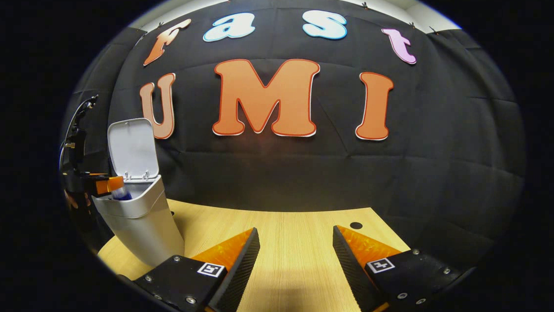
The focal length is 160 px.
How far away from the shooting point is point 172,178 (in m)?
0.575

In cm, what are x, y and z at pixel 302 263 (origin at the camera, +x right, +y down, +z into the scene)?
(6.3, 33.4, 33.3)

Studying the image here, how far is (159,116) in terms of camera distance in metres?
0.484

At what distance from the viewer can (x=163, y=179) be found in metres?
0.578

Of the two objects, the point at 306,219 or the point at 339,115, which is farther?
the point at 306,219

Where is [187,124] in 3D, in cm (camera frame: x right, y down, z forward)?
(-32.8, -12.9, 49.8)

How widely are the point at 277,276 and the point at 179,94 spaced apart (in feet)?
2.387

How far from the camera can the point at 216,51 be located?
42.6cm

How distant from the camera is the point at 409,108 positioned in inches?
16.78

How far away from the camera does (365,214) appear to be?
549 millimetres

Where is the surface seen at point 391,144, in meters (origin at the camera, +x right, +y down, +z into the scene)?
(0.425, -0.052, 0.476)

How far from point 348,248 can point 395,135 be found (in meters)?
0.563

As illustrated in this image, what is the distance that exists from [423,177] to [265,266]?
77.9 cm

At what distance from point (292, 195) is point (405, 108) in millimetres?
592

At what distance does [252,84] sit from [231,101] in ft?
0.295

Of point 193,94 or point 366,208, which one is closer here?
point 193,94

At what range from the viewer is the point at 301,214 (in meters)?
0.587

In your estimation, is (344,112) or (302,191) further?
(302,191)

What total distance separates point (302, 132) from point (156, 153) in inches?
23.90

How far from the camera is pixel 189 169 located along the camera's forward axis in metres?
0.556

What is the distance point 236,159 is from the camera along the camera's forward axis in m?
0.528
